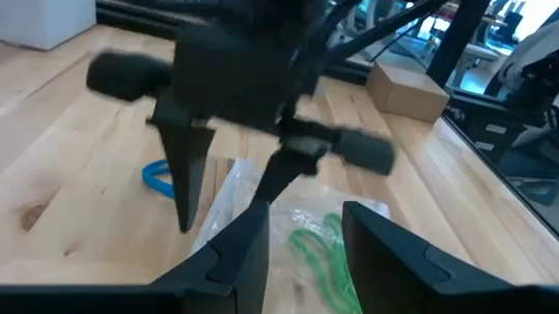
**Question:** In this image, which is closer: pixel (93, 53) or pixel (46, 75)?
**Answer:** pixel (46, 75)

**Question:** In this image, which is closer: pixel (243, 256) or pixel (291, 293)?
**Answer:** pixel (243, 256)

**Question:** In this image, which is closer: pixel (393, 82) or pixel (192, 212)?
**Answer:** pixel (192, 212)

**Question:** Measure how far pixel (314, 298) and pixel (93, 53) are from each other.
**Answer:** 0.437 meters

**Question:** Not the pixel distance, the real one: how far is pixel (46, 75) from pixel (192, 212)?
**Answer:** 0.298 meters

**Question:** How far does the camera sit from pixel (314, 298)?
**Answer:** 0.232 meters

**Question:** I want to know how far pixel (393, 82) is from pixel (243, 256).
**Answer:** 0.531 meters

